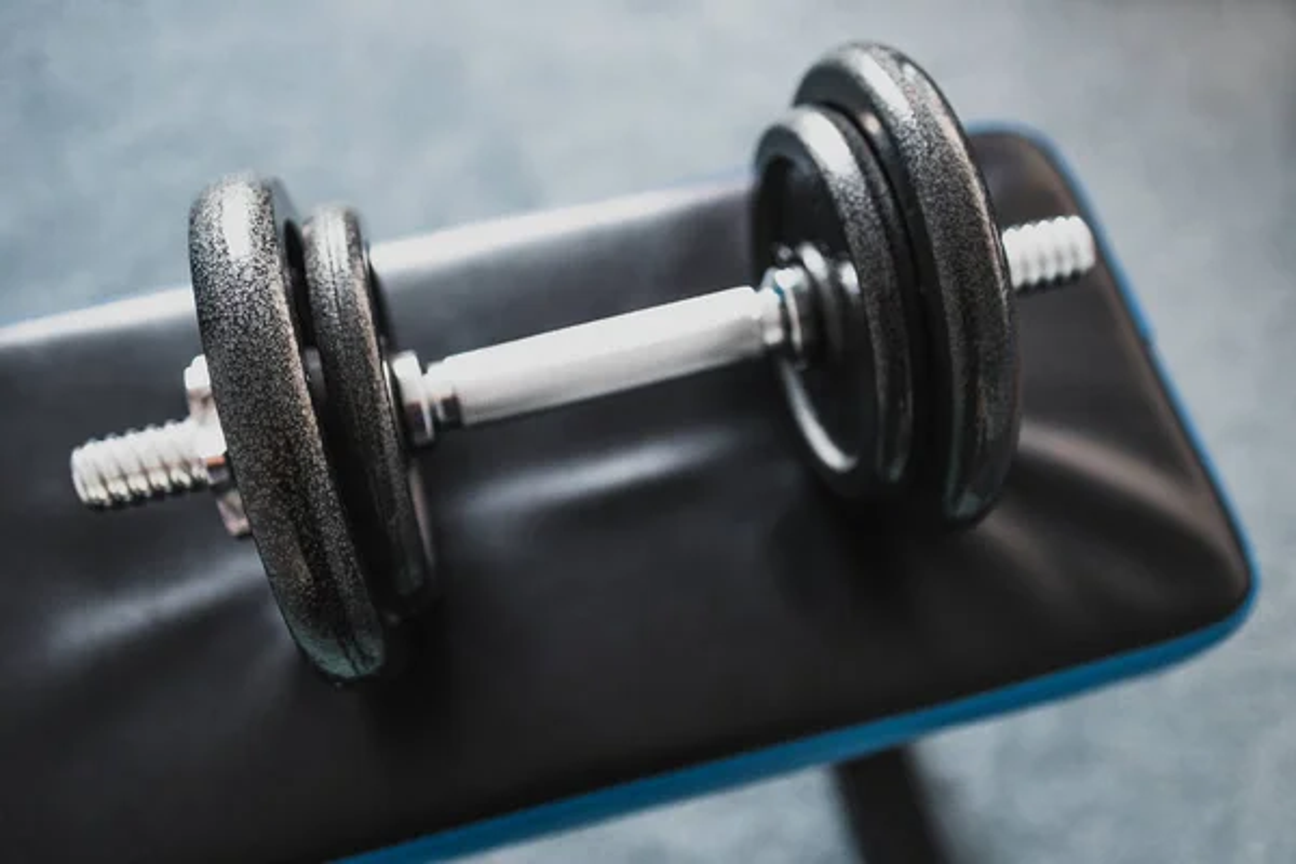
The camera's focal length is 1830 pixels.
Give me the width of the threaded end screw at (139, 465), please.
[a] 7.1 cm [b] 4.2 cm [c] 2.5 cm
[c]
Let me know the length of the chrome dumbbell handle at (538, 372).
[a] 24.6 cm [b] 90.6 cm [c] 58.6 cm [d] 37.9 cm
[d]
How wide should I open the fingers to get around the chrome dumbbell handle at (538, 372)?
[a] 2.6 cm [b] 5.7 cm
[a]
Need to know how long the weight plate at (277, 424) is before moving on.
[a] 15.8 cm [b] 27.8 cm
[a]
